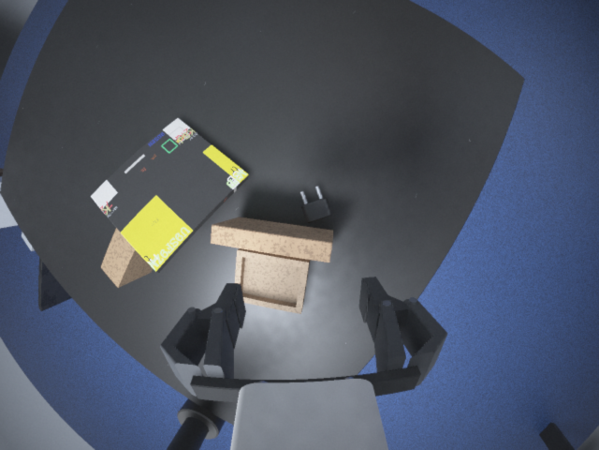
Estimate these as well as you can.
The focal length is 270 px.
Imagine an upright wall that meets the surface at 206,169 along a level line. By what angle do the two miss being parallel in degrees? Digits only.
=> 57
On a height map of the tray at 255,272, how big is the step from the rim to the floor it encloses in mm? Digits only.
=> 12
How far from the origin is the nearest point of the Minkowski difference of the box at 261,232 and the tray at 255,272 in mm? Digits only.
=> 19
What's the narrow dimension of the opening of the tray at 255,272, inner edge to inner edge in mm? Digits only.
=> 54
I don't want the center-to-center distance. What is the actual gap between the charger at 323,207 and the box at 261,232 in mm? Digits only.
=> 5
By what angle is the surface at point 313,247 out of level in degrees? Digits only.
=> 0
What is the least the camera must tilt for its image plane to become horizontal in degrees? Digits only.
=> 11
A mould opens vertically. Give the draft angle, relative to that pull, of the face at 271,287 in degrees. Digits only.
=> 90
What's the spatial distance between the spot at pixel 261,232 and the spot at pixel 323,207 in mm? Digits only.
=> 88
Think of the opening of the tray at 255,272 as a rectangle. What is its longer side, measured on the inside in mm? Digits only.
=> 75
